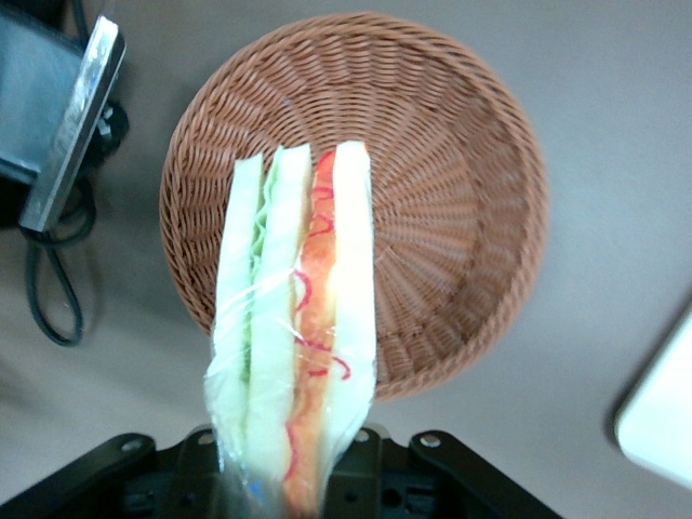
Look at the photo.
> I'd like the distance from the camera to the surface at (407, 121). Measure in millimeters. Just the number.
337
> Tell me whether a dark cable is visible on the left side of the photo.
Yes, a dark cable is visible on the left side.
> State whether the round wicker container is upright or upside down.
upright
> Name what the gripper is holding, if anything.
a wrapped sandwich
